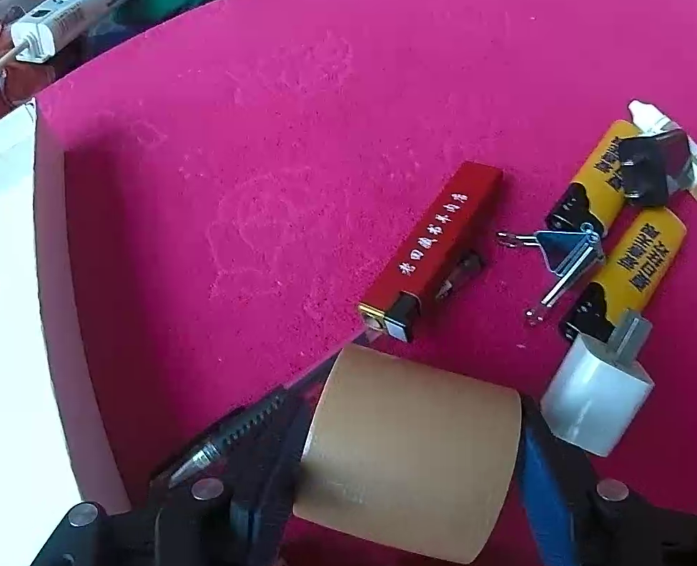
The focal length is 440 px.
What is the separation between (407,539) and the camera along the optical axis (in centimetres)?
9.1

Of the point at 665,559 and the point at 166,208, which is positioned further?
the point at 166,208

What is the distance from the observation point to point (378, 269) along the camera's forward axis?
0.533 ft

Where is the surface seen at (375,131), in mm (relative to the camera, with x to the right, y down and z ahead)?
(11, -68, 189)

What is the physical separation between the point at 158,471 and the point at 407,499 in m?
0.095

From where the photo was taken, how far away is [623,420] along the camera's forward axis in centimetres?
10.9

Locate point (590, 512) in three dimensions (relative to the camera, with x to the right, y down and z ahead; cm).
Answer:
(4.4, 4.3, 6.5)

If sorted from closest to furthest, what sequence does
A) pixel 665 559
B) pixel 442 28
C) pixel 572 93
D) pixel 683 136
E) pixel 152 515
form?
pixel 665 559, pixel 152 515, pixel 683 136, pixel 572 93, pixel 442 28

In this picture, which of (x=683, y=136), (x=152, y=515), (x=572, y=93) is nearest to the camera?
(x=152, y=515)

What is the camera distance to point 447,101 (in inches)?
7.69

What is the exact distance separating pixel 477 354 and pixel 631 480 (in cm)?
7.7

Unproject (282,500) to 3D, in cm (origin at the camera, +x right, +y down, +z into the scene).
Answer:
(-1.5, 4.5, 8.4)

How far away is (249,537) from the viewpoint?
0.227ft

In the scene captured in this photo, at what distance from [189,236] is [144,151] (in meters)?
0.062

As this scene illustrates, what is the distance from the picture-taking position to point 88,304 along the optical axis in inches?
6.44

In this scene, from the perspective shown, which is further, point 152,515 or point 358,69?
point 358,69

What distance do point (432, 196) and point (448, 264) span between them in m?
0.039

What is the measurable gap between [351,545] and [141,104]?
0.231 meters

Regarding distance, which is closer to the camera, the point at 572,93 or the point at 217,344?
the point at 217,344

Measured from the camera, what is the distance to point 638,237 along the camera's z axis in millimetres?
149

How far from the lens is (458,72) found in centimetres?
20.4

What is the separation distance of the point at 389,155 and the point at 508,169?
0.170 feet

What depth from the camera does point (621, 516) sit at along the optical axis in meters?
0.060
